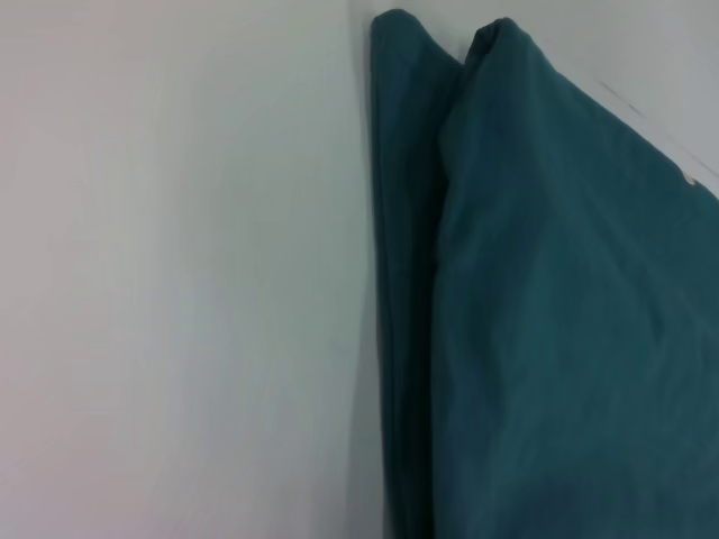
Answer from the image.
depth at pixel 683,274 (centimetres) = 35.9
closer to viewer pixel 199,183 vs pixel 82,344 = pixel 82,344
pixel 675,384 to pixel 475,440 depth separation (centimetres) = 8.0
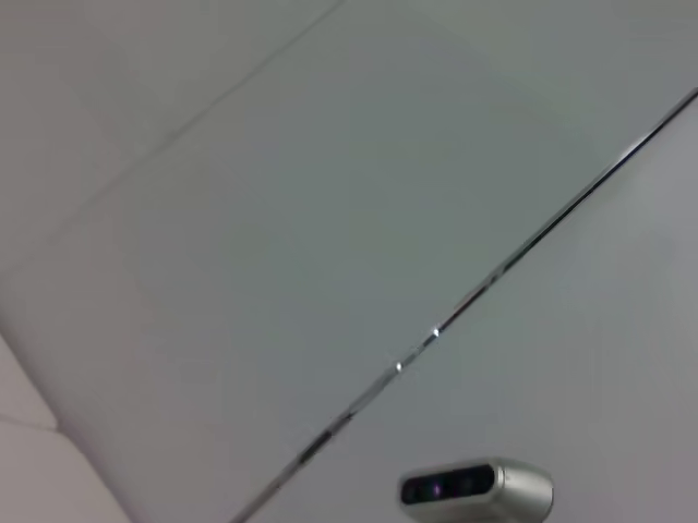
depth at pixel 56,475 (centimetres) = 58.5
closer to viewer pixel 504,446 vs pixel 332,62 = pixel 504,446
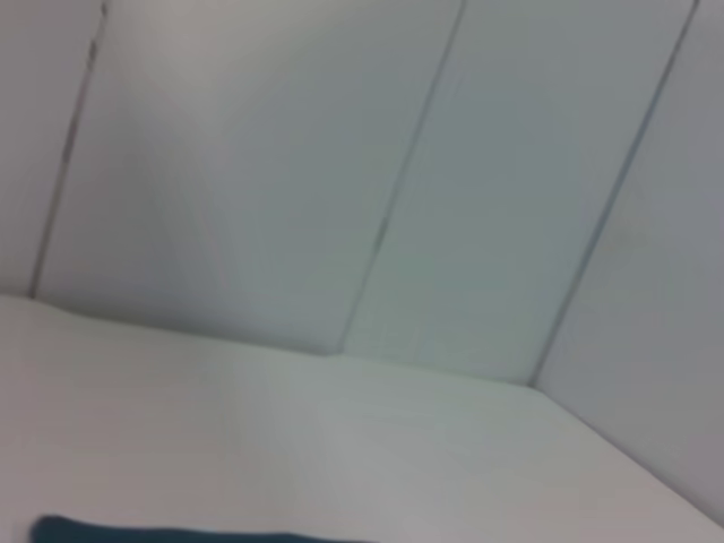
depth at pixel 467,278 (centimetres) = 99.2
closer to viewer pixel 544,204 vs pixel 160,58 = pixel 160,58
